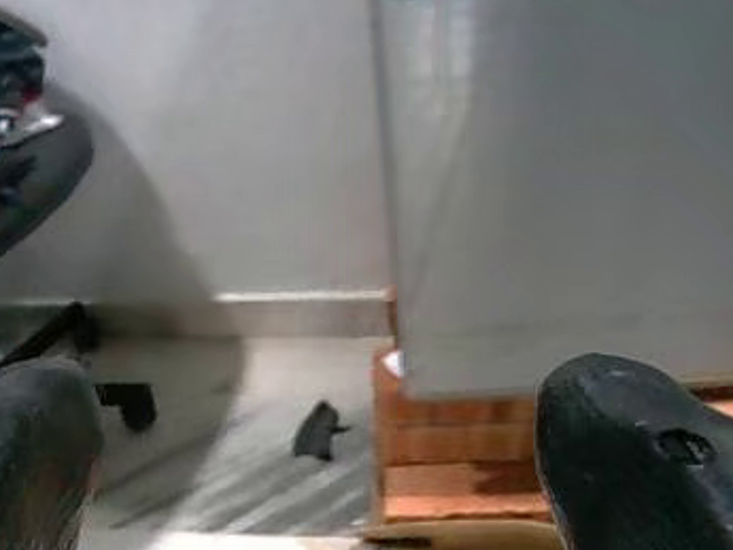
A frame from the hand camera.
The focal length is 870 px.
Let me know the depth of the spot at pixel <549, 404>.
Looks like 3.9 inches.
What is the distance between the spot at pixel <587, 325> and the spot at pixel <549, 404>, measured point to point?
It comes to 35.7 inches.
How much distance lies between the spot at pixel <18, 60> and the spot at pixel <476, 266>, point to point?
Around 29.5 inches.
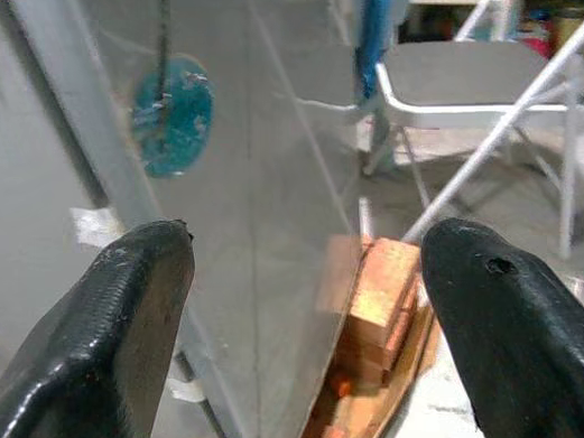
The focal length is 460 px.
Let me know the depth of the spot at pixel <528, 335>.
Looks like 2.6 inches.
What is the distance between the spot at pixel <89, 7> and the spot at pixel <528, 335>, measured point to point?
It comes to 9.1 inches.
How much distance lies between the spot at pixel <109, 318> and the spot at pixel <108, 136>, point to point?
Around 8.3 inches.
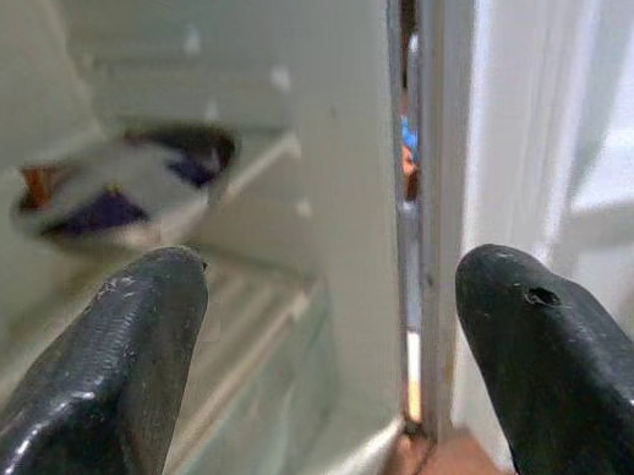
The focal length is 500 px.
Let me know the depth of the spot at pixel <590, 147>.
Looks like 15.4 inches.
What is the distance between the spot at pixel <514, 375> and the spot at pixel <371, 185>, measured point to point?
It comes to 14.8 inches.
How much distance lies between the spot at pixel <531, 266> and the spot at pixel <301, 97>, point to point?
Around 14.2 inches.
